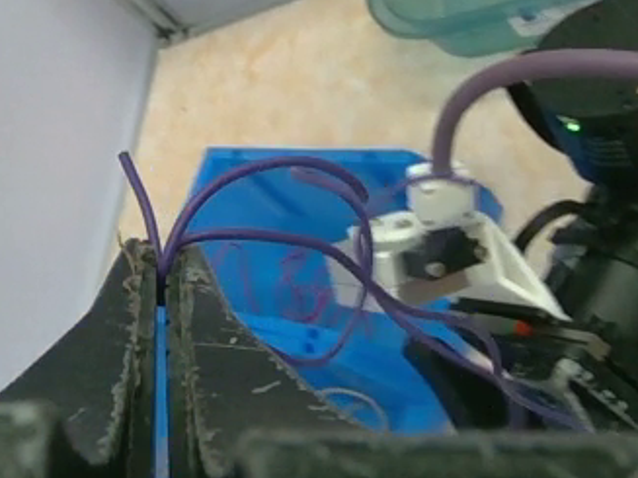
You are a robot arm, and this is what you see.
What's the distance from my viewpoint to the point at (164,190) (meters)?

Roughly 0.931 m

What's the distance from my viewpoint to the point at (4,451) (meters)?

Roughly 0.034 m

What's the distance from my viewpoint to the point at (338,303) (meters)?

Roughly 0.722 m

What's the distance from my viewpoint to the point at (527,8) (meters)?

Roughly 0.683 m

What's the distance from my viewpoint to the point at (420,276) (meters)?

Roughly 0.310 m

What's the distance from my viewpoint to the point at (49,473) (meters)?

Roughly 0.037 m

